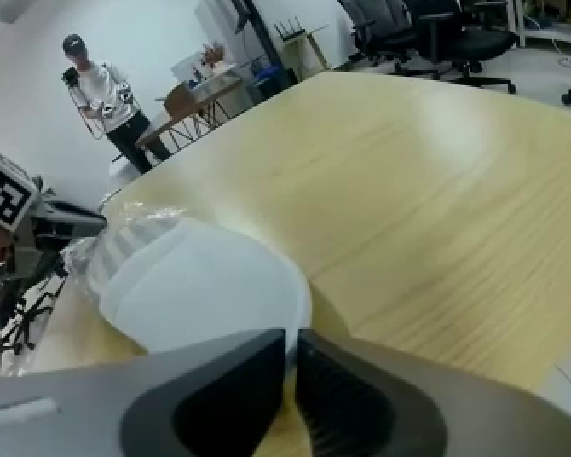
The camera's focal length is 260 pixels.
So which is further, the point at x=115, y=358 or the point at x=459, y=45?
The point at x=459, y=45
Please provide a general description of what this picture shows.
A gripper's dark fingertips are positioned near a smooth white object and some clear plastic wrapping on a light wooden table, with a standing person, a smaller table and black office chairs in the background.
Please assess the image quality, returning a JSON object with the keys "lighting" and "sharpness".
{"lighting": "bright indoor", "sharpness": "somewhat soft"}
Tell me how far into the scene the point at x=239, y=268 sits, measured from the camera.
15.9 centimeters
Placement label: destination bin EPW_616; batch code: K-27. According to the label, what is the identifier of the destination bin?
EPW_616
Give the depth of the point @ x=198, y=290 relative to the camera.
16.3 centimeters
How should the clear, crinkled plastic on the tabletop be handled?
It should be grasped gently so that it does not tear or snag.
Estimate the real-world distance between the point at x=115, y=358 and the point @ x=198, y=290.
10.7 centimeters
